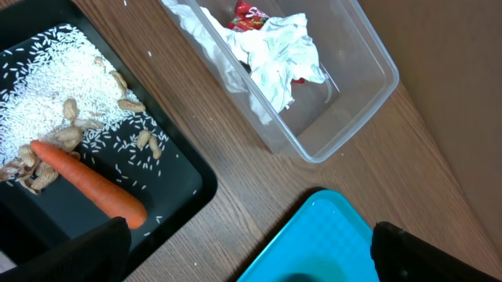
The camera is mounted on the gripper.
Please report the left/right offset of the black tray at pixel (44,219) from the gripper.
left: 21.6 cm
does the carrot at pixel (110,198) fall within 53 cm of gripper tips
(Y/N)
Y
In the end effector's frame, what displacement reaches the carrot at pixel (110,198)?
left: 14.6 cm, down: 9.6 cm and forward: 13.9 cm
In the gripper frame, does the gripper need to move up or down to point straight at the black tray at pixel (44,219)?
down
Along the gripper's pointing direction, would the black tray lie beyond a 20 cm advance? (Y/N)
N
